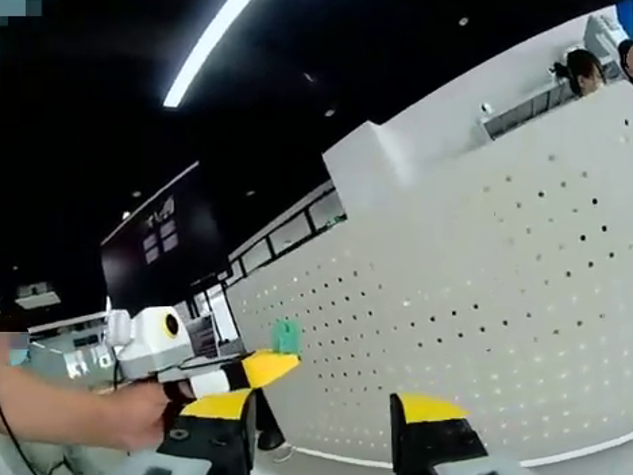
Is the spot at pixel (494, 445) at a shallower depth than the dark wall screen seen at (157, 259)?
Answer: yes
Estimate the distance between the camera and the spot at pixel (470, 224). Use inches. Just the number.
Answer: 9.9
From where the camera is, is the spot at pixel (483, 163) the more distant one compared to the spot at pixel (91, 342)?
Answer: no
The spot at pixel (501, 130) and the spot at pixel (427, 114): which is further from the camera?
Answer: spot at pixel (427, 114)
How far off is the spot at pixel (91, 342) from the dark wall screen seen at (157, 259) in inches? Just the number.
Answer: 263.2
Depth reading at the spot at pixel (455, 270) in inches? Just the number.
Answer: 10.4
